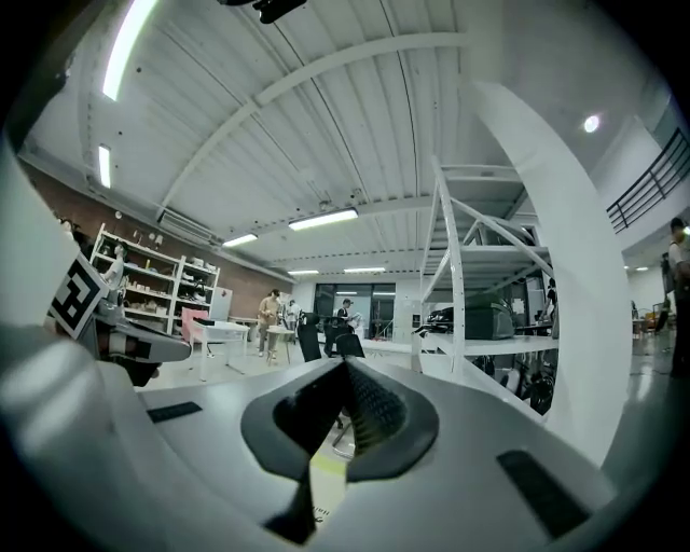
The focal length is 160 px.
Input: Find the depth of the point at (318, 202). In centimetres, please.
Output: 250.7 centimetres
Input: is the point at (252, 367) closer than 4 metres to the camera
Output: yes
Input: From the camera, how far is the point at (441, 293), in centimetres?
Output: 152.4 centimetres
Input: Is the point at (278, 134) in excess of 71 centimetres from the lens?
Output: yes
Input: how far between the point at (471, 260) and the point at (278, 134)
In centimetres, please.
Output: 211.6 centimetres
